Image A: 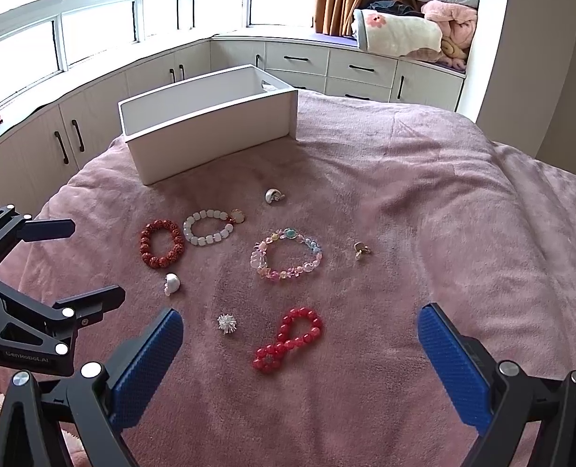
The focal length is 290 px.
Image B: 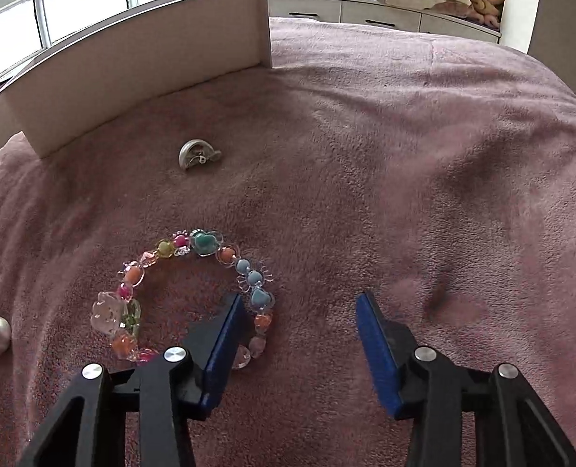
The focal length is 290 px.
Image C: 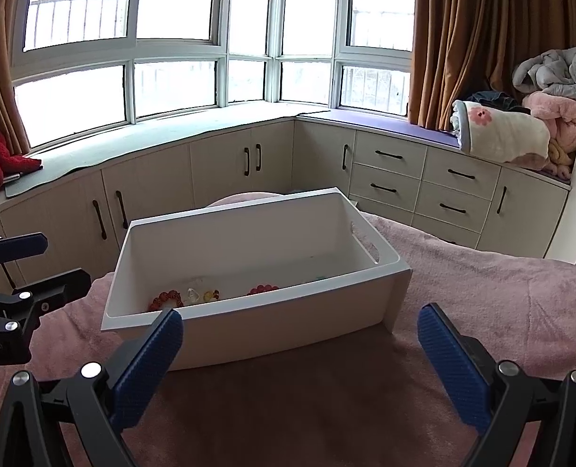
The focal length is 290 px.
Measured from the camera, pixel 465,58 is one hundred fourteen centimetres away.
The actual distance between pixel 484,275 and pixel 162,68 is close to one hundred seventy-six centimetres.
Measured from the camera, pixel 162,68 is one hundred thirty-seven centimetres away.
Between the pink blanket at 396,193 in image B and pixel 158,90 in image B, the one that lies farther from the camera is pixel 158,90 in image B.
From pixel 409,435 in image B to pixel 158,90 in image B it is thirty-four centimetres.
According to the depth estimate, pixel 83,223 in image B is sixteen centimetres from the camera.
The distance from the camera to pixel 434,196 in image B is fifteen centimetres.
